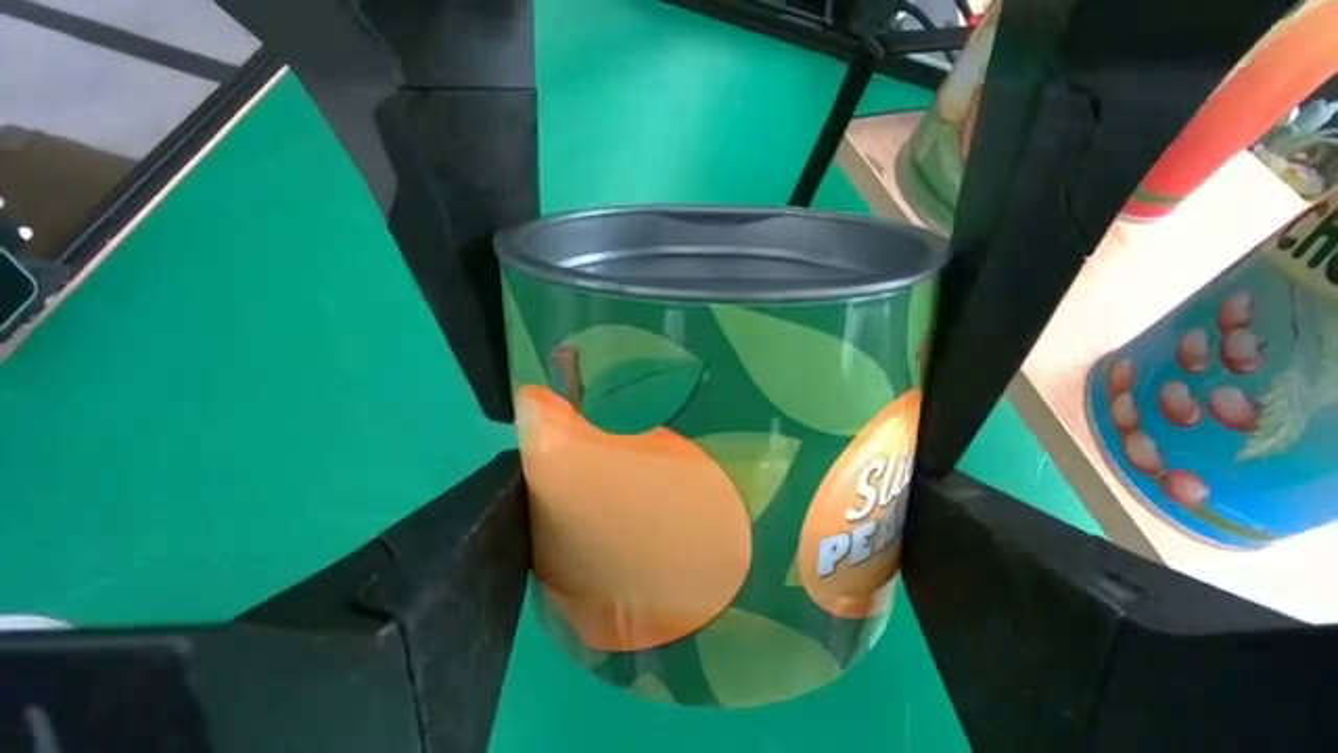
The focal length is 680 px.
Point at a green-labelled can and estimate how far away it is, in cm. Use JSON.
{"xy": [718, 327], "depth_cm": 7.3}
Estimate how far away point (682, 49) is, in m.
0.522
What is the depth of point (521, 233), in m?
0.099
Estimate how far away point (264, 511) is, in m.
0.285
